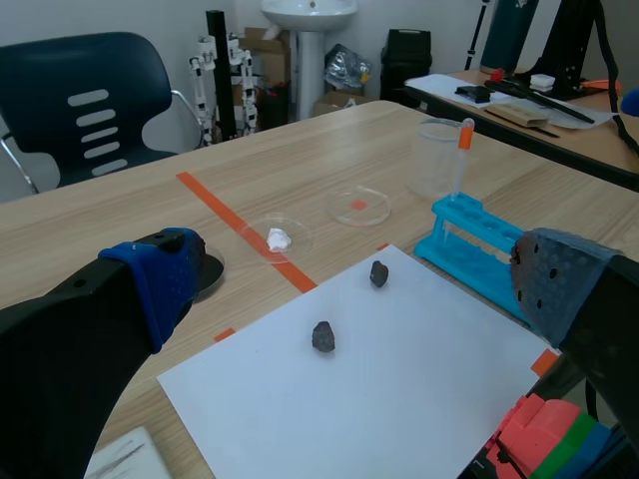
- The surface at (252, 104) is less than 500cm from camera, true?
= Yes
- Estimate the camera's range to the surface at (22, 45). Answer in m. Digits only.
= 0.920
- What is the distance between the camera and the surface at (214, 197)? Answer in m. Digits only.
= 0.565
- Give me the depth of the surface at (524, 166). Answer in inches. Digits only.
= 26.8
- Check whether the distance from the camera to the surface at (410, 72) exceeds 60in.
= Yes
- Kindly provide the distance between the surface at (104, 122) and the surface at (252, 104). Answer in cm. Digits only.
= 98.3
